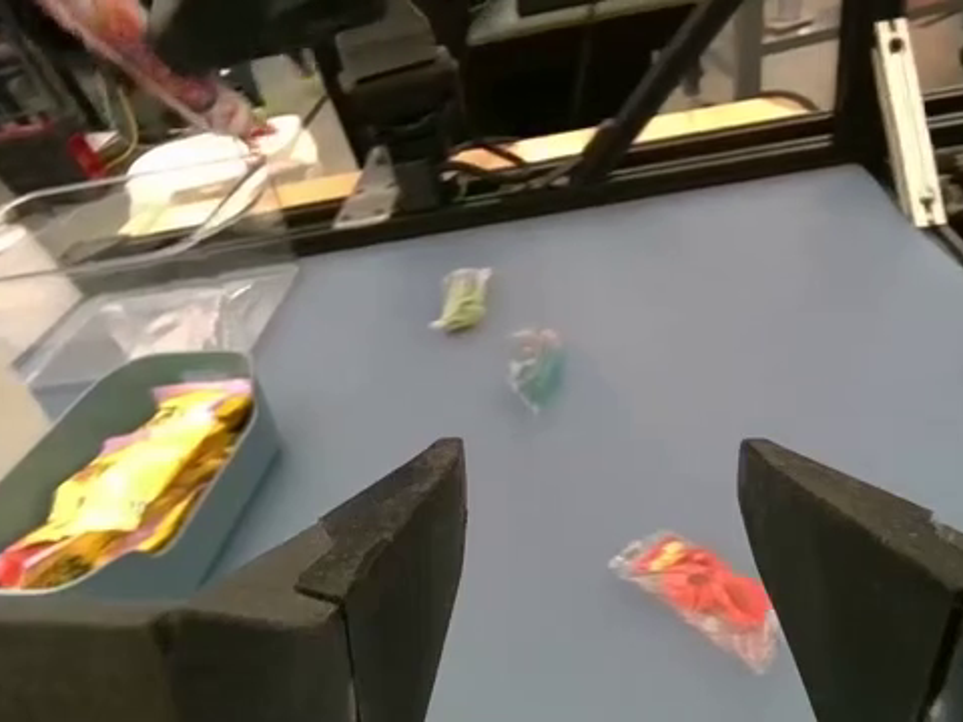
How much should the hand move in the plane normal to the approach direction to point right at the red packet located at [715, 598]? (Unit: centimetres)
5.8 cm right / 12.0 cm down

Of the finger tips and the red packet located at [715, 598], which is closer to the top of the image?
the finger tips

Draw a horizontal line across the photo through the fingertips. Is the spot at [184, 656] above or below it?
below

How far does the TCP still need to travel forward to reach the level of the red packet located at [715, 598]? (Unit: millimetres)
116 mm

